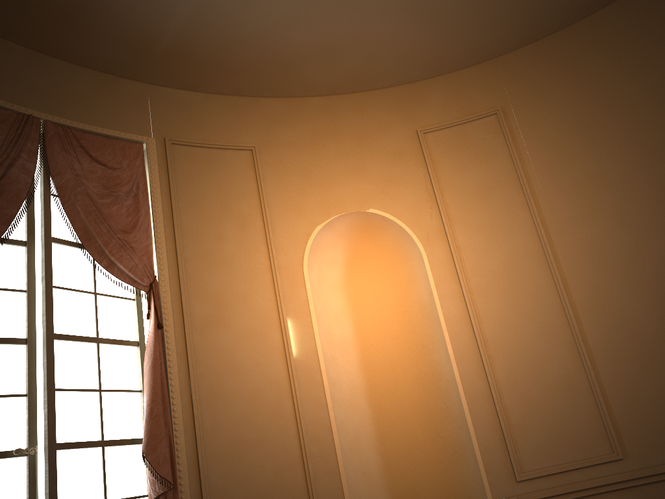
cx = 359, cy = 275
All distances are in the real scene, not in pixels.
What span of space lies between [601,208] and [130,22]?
3528 millimetres

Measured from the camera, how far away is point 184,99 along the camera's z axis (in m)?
4.45

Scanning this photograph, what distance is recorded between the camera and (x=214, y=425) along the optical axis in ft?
11.7

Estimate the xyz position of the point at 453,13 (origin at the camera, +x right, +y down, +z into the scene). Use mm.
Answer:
(708, -1967, 4313)

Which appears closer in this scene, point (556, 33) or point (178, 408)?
point (178, 408)

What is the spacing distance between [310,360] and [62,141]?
217cm

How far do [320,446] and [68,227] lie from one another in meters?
2.10

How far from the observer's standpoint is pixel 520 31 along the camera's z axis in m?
4.65

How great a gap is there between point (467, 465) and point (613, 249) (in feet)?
6.12

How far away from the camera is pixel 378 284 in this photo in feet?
15.6

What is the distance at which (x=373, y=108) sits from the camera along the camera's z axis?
4883 mm

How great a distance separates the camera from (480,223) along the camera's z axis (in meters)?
4.47

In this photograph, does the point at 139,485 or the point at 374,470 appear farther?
the point at 374,470

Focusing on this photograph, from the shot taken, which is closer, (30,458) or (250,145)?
(30,458)

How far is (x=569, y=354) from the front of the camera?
4.05 meters

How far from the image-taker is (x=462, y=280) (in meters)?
4.31

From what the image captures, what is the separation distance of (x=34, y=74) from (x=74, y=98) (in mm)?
262

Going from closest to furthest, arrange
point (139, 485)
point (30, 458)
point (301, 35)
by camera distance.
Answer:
1. point (30, 458)
2. point (139, 485)
3. point (301, 35)

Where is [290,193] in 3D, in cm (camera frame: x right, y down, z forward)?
(-53, -64, 446)

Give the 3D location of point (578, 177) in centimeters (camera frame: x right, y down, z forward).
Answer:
(167, -75, 438)

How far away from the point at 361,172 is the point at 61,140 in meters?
2.16

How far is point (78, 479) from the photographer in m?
3.13

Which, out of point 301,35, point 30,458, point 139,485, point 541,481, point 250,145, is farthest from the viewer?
point 250,145
